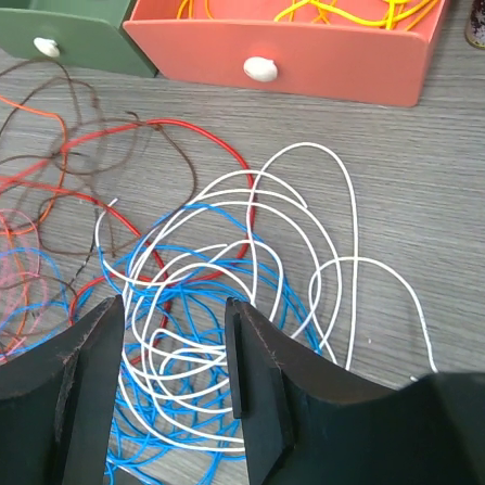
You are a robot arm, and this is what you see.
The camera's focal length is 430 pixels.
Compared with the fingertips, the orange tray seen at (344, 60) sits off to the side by 0.092 metres right.
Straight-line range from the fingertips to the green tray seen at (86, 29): 0.251 metres.
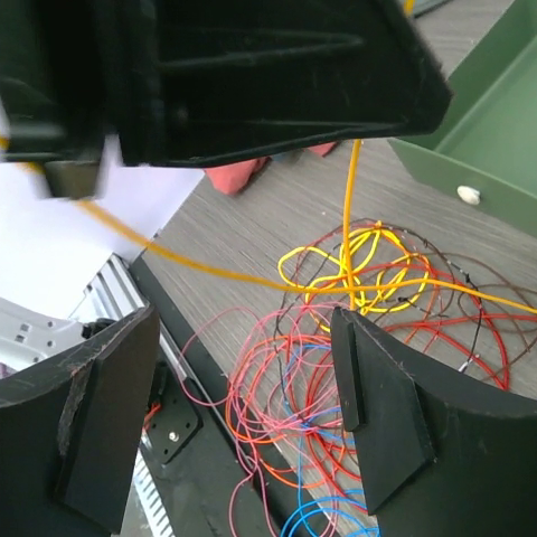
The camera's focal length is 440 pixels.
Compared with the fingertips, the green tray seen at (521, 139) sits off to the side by 0.251 metres right.
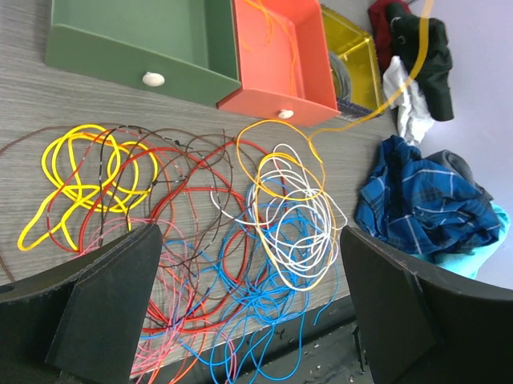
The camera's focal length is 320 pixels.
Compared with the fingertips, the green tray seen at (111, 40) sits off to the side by 0.118 metres left.
